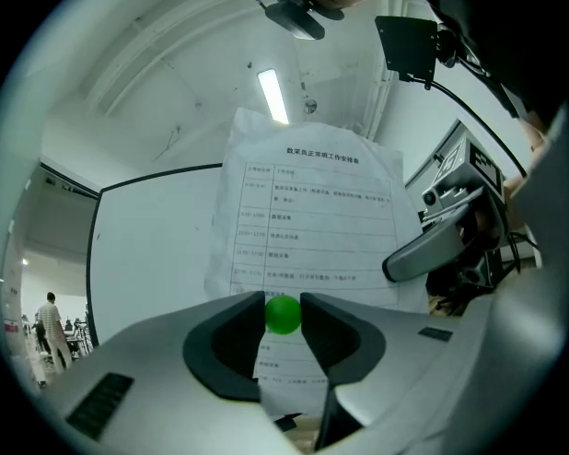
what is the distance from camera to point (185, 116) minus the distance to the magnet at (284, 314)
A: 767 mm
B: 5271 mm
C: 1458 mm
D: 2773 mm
C: 1458 mm
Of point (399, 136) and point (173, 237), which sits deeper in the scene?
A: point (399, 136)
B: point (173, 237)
A: point (399, 136)
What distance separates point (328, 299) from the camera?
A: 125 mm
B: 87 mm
B: 87 mm
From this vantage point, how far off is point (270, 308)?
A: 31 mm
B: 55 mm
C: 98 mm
C: 98 mm
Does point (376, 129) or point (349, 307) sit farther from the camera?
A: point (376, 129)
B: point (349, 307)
A: point (376, 129)
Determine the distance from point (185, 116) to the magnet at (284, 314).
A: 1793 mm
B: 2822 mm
B: 2822 mm
